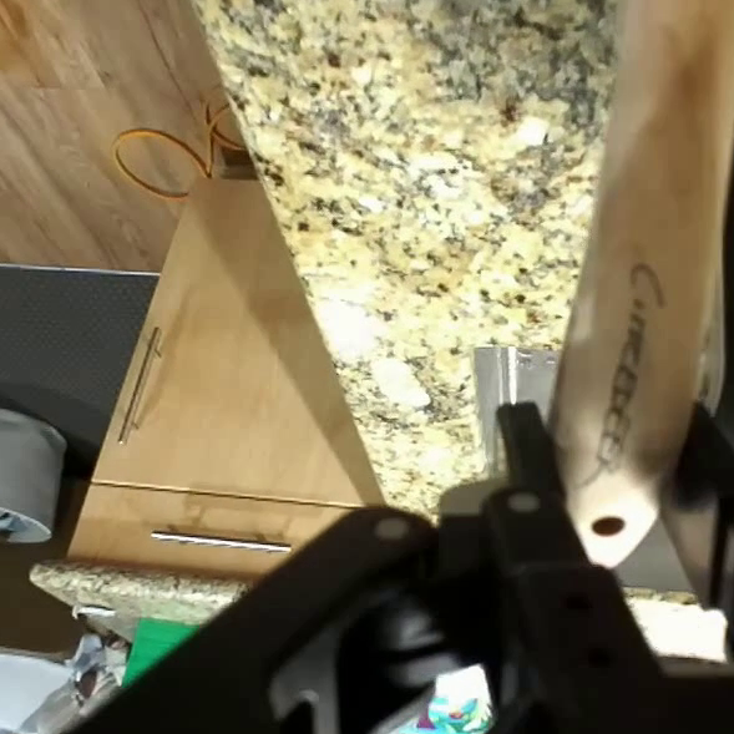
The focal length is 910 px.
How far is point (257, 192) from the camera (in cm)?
167.5
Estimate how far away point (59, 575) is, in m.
1.30
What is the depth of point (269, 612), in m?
0.10
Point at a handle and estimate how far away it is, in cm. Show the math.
Location: (629, 376)
Endpoints: (590, 232), (721, 254)
Span in pixels = √((721 − 590)² + (254 − 232)²) = 133 px
Physical span ≈ 2.1 cm
Distance = focal length × physical span ÷ span in pixels = 910 × 2.1 ÷ 133 = 14.4 cm
